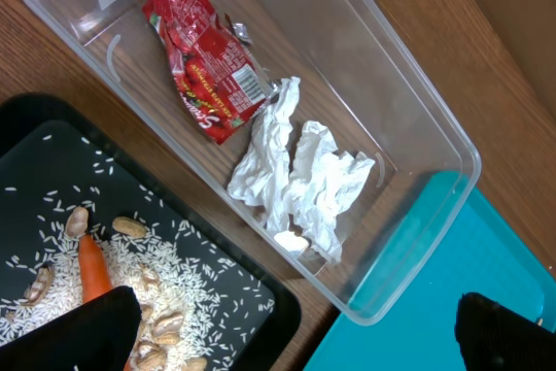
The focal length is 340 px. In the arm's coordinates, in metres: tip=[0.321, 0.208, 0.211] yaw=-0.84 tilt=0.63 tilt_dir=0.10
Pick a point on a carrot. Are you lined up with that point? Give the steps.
Carrot: pixel (95, 278)
Spot straight below the gripper: (200, 234)
Offset right in the picture ≈ -0.078 m
Offset up in the picture ≈ -0.028 m
Picture right, in the arm's axes = (cos(yaw), sin(yaw)) = (cos(-0.84), sin(-0.84)) = (0.667, -0.745)
Picture up, in the arm's axes = (-sin(yaw), cos(yaw)) = (0.745, 0.667)
Move = offset right × picture right + offset up × picture up = -0.078 × (0.667, -0.745) + (-0.028) × (0.745, 0.667) = (-0.073, 0.039) m
Target = tip + move = (0.321, 0.208) + (-0.073, 0.039) = (0.248, 0.247) m
Length of the move = √((-0.073)² + 0.039²) = 0.083 m
Lined up (within 0.02 m)? 0.083 ≥ 0.02, so no
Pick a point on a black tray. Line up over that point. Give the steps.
Black tray: pixel (33, 116)
Spot straight below the gripper: (200, 234)
Offset right in the picture ≈ -0.124 m
Offset up in the picture ≈ 0.091 m
Picture right, in the arm's axes = (cos(yaw), sin(yaw)) = (cos(-0.84), sin(-0.84)) = (0.667, -0.745)
Picture up, in the arm's axes = (-sin(yaw), cos(yaw)) = (0.745, 0.667)
Move = offset right × picture right + offset up × picture up = -0.124 × (0.667, -0.745) + 0.091 × (0.745, 0.667) = (-0.015, 0.153) m
Target = tip + move = (0.321, 0.208) + (-0.015, 0.153) = (0.306, 0.361) m
Length of the move = √((-0.015)² + 0.153²) = 0.154 m
Lined up before moving (within 0.02 m)? 0.154 ≥ 0.02, so no
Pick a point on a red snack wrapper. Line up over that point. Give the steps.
Red snack wrapper: pixel (222, 89)
Spot straight below the gripper: (200, 234)
Offset right in the picture ≈ 0.012 m
Offset up in the picture ≈ 0.123 m
Picture right, in the arm's axes = (cos(yaw), sin(yaw)) = (cos(-0.84), sin(-0.84)) = (0.667, -0.745)
Picture up, in the arm's axes = (-sin(yaw), cos(yaw)) = (0.745, 0.667)
Move = offset right × picture right + offset up × picture up = 0.012 × (0.667, -0.745) + 0.123 × (0.745, 0.667) = (0.100, 0.073) m
Target = tip + move = (0.321, 0.208) + (0.100, 0.073) = (0.421, 0.281) m
Length of the move = √(0.100² + 0.073²) = 0.124 m
Lined up before moving (within 0.02 m)? 0.124 ≥ 0.02, so no
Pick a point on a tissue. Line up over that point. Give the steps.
Tissue: pixel (259, 179)
Spot straight below the gripper: (200, 234)
Offset right in the picture ≈ 0.048 m
Offset up in the picture ≈ 0.049 m
Picture right, in the arm's axes = (cos(yaw), sin(yaw)) = (cos(-0.84), sin(-0.84)) = (0.667, -0.745)
Picture up, in the arm's axes = (-sin(yaw), cos(yaw)) = (0.745, 0.667)
Move = offset right × picture right + offset up × picture up = 0.048 × (0.667, -0.745) + 0.049 × (0.745, 0.667) = (0.069, -0.003) m
Target = tip + move = (0.321, 0.208) + (0.069, -0.003) = (0.390, 0.205) m
Length of the move = √(0.069² + (-0.003)²) = 0.069 m
Lined up before moving (within 0.02 m)? 0.069 ≥ 0.02, so no
